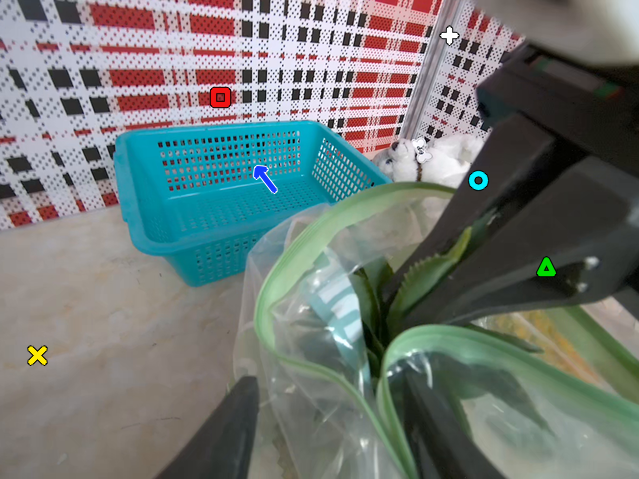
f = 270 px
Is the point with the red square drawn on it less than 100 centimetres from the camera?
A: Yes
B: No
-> A: Yes
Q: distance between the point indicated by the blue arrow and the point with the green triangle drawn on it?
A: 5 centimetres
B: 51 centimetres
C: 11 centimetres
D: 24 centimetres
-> B: 51 centimetres
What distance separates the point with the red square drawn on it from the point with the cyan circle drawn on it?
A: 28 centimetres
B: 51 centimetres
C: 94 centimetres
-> B: 51 centimetres
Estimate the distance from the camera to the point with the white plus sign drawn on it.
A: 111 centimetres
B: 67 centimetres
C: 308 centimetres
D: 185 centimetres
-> B: 67 centimetres
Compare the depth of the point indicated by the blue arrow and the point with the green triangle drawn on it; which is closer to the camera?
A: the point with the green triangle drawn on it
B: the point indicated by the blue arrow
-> A: the point with the green triangle drawn on it
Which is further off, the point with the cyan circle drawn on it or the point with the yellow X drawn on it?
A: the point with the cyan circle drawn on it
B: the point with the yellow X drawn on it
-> B: the point with the yellow X drawn on it
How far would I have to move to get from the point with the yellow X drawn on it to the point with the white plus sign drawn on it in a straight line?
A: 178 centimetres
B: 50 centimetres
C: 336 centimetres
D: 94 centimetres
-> D: 94 centimetres
